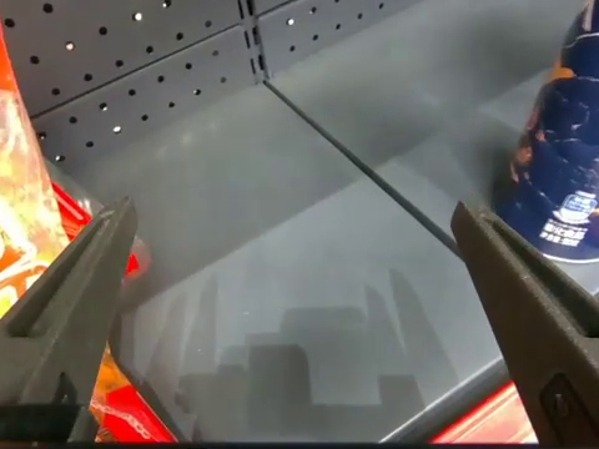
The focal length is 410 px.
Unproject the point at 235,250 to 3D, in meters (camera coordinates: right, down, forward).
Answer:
(-0.041, 0.016, 0.255)

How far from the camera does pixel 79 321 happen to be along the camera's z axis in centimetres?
8.4

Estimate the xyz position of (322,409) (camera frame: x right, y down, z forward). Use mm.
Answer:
(11, 88, 194)

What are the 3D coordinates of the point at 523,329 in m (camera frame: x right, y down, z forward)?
(0.051, 0.024, 0.097)

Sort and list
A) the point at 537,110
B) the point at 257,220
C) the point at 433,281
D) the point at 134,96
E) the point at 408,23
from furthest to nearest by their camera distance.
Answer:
the point at 408,23, the point at 134,96, the point at 257,220, the point at 433,281, the point at 537,110

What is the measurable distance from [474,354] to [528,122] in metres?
0.116

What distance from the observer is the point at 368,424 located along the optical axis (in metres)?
0.188

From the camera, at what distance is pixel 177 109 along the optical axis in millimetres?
337

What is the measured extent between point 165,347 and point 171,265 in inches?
2.13

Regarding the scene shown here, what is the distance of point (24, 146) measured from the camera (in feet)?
0.581

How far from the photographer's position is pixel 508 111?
0.994ft

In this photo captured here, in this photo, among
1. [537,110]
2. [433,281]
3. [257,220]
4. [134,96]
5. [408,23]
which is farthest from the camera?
[408,23]

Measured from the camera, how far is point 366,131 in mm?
308

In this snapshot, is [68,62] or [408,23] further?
[408,23]

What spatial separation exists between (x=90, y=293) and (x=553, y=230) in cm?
22.1

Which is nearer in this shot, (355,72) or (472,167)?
(472,167)

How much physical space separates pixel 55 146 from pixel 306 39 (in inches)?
8.96

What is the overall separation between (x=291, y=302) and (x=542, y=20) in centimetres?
33.4

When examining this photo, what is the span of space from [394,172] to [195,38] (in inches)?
7.25

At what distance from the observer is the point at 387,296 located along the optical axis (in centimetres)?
22.7

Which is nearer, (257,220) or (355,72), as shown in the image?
(257,220)

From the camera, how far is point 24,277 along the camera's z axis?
0.150m

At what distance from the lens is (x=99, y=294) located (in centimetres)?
9.5
